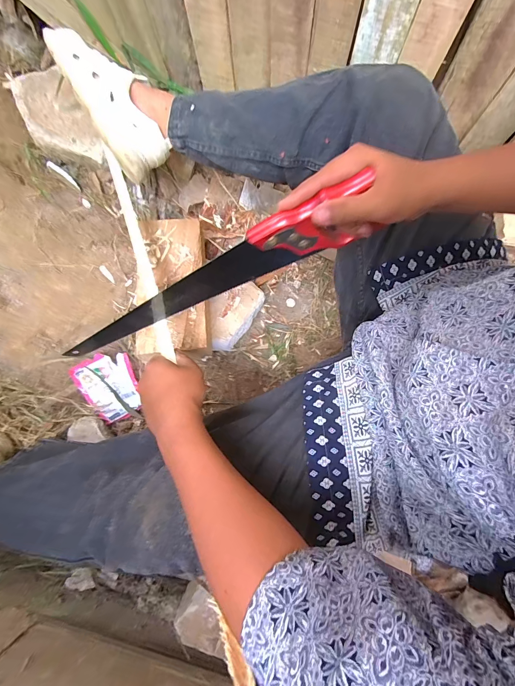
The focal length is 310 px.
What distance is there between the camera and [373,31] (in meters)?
0.545

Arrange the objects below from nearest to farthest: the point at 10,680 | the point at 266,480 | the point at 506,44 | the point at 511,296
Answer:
the point at 511,296 → the point at 266,480 → the point at 10,680 → the point at 506,44

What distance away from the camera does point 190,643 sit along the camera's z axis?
48.7cm

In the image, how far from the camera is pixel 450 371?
273 millimetres

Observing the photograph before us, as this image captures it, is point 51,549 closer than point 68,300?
Yes

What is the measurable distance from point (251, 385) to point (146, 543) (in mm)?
361

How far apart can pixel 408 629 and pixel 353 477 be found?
0.180 meters

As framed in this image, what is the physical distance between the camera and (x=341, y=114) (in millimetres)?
406

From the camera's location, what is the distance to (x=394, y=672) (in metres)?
0.158

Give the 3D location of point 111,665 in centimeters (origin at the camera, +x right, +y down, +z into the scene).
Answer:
(-20.5, 46.6, 47.1)

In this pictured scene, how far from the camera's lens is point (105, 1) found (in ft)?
2.136

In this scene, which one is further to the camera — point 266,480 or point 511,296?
point 266,480

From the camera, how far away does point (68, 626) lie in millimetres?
508

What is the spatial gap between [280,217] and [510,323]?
237mm

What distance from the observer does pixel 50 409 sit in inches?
26.05

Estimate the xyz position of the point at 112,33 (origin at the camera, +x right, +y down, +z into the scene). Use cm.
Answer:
(-30.4, -66.8, 70.8)

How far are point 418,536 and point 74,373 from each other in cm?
63.7

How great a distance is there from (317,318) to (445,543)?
18.89 inches

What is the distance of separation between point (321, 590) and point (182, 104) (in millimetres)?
635

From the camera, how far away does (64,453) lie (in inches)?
21.57

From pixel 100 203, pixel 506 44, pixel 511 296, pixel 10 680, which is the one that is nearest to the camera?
pixel 511 296

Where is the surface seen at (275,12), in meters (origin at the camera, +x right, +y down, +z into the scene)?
(0.038, -0.600, 0.567)

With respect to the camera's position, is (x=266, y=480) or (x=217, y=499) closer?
(x=217, y=499)
